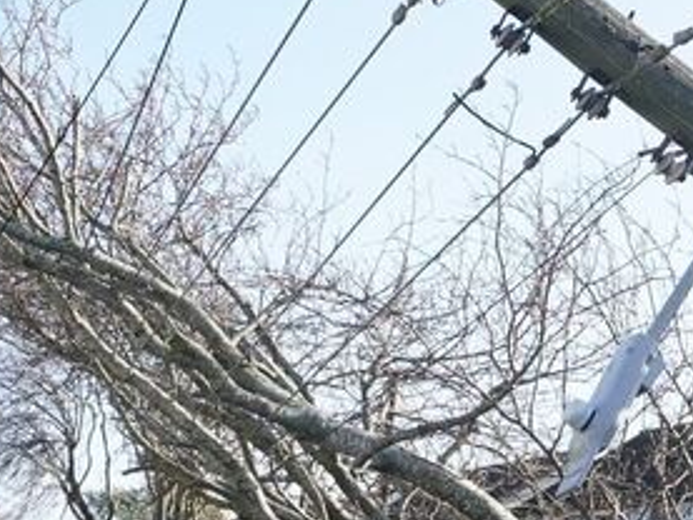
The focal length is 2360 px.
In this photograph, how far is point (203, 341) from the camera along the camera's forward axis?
40.7 feet

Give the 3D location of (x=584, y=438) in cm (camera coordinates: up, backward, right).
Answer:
(-71, -930, 94)

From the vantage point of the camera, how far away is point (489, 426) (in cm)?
1232

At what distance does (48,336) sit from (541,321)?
286cm

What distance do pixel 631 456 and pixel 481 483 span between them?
0.83 m

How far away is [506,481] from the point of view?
12.9 m

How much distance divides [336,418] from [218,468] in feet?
2.35

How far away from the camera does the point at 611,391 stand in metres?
9.25

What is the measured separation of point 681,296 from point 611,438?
83cm

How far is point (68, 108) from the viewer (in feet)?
47.4

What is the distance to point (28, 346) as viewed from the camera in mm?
14682

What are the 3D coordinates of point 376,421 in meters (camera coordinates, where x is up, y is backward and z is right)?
(-0.87, -12.80, 0.17)

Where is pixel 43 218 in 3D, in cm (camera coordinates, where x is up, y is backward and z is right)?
(22, -1316, -163)

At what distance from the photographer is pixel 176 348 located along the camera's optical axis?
12474 millimetres

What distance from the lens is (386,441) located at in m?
11.3

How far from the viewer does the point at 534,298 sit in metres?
12.7

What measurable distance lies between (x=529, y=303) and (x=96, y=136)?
3.55m
